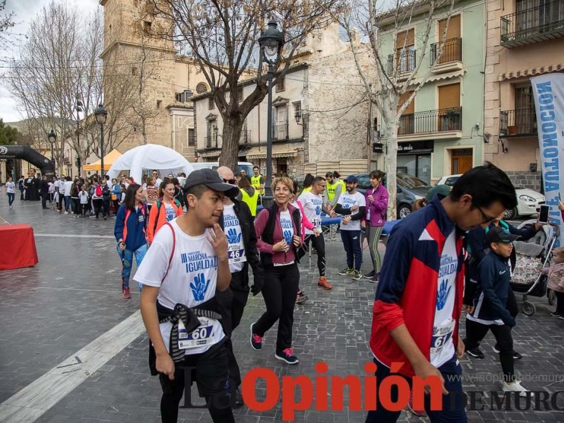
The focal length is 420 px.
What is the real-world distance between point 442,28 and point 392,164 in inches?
453

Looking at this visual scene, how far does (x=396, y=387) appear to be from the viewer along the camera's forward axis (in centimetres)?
219

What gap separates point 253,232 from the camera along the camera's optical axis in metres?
3.87

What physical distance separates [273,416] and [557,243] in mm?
5283

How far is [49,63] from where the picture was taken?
1054 inches

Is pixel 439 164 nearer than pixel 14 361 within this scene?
No

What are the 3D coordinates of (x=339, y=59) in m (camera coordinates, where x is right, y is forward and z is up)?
(4.00, 29.53, 10.67)

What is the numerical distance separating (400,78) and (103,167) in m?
17.5

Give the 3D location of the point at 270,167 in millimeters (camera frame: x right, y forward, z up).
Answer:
(-283, 10477, 1104)

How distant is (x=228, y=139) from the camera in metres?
15.0

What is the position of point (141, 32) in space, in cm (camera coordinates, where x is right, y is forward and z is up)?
(-505, 1514, 642)

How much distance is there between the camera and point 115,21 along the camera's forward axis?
39950mm

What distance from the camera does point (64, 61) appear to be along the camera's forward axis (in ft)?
88.3

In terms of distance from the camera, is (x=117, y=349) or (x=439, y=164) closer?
(x=117, y=349)

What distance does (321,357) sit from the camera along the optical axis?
4453 mm

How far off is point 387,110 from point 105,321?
451 inches

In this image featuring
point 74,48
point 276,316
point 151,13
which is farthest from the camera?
point 74,48

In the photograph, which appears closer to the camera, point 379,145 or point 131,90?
point 379,145

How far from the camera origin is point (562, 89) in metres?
6.74

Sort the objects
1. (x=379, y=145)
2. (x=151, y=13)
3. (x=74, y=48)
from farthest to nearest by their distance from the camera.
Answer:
(x=74, y=48)
(x=379, y=145)
(x=151, y=13)

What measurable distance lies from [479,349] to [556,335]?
1.28 meters

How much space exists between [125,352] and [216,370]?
263 cm

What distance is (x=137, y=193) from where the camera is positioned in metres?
6.53
